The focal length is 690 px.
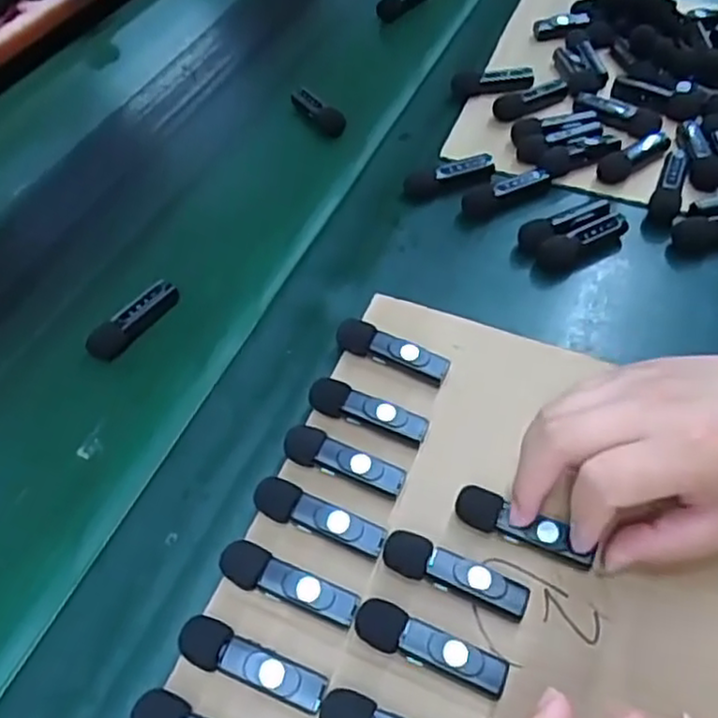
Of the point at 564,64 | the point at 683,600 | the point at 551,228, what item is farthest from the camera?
the point at 564,64

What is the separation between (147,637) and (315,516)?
90mm

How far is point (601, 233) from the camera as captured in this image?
1.433 ft

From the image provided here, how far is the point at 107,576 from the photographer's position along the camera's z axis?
1.097ft

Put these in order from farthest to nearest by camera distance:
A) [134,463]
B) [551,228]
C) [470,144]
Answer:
[470,144]
[551,228]
[134,463]

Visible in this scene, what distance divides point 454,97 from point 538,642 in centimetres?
41.2

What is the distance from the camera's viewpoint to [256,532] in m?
0.335

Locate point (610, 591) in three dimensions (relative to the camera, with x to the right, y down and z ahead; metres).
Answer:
(0.114, 0.105, 0.318)

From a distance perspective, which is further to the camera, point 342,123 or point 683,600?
point 342,123

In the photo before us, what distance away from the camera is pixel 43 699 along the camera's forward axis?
30.1 cm

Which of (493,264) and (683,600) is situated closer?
(683,600)

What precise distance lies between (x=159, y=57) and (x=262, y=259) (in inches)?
15.63

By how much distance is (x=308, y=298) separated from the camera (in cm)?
42.4

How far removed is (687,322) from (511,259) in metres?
0.111

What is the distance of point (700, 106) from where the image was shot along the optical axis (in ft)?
1.671

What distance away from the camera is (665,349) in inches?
15.73

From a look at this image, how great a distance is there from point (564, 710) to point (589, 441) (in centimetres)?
11.0

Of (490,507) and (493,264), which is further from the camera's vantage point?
(493,264)

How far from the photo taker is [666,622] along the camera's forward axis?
30.9 cm

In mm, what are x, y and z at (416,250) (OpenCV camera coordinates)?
(38, -72, 455)

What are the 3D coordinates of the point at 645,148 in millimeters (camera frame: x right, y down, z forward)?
(204, -150, 490)

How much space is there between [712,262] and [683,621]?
236 mm

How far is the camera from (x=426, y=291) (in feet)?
1.408
